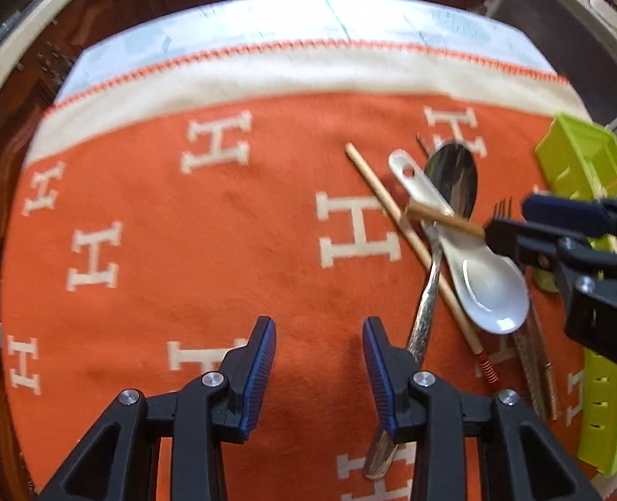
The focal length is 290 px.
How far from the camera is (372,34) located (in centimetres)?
22.7

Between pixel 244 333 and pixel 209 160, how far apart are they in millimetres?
110

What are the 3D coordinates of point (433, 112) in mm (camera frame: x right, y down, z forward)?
(95, -107, 191)

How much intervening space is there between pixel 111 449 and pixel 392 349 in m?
0.10

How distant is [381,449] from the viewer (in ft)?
0.42

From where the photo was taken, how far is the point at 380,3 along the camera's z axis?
0.25m

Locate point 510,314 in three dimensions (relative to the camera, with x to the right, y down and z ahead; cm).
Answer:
(11.2, 3.7, 13.1)

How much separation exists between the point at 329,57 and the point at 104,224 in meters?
0.22

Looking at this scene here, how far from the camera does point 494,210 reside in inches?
6.54

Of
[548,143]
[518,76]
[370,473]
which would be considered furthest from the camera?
[518,76]

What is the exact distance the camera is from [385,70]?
0.664ft

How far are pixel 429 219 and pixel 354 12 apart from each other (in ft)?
0.87

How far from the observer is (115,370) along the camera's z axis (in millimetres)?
138

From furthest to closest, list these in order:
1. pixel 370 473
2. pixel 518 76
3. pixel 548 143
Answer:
pixel 518 76 → pixel 548 143 → pixel 370 473

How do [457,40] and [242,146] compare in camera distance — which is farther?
[457,40]

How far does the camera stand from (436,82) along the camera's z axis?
201 millimetres

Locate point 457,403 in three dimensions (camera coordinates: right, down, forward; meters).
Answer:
(0.040, 0.042, 0.063)

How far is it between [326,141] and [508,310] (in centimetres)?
15.3

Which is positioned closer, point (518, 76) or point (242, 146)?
point (242, 146)

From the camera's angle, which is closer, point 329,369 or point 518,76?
point 329,369

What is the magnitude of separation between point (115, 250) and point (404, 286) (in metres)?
0.18

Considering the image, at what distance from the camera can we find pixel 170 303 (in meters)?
0.15

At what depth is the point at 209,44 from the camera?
22.1 cm
